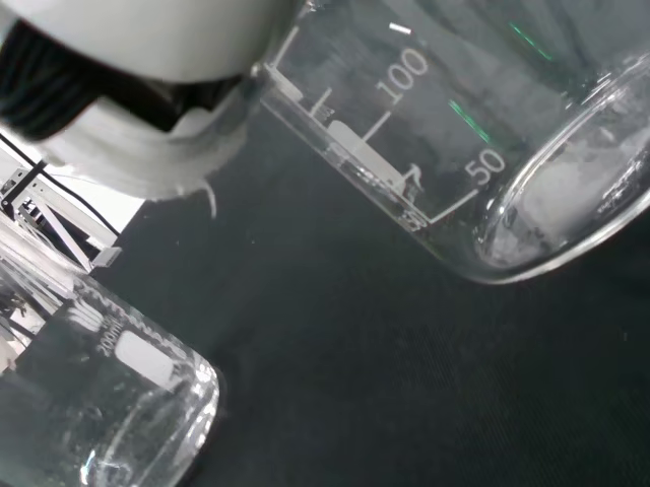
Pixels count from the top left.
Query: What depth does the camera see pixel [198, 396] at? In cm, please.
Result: 20.8
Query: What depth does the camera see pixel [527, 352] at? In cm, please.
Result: 13.5
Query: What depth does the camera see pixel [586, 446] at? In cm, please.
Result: 11.2
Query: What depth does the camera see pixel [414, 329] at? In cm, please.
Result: 16.7
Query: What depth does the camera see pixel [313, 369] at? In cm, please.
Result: 18.7
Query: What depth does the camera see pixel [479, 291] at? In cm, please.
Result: 15.9
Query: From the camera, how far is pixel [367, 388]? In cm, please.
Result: 16.4
